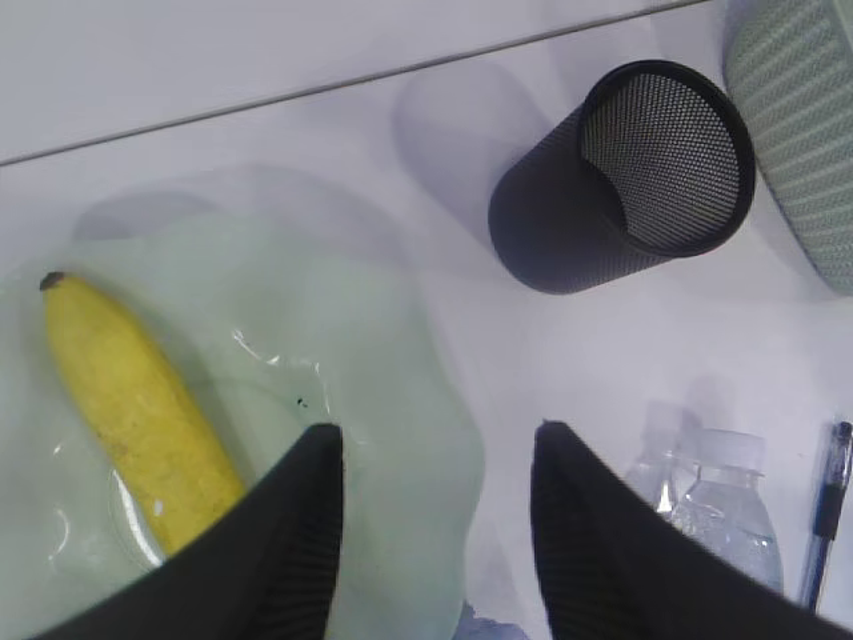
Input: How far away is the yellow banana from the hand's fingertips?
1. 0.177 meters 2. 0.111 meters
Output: 1.
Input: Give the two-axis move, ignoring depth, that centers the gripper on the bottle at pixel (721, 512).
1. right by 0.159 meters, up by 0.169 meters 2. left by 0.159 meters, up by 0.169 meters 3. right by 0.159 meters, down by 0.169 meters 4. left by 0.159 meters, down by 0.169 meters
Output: 3.
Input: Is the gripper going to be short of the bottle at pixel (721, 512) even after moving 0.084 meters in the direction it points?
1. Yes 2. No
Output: 1.
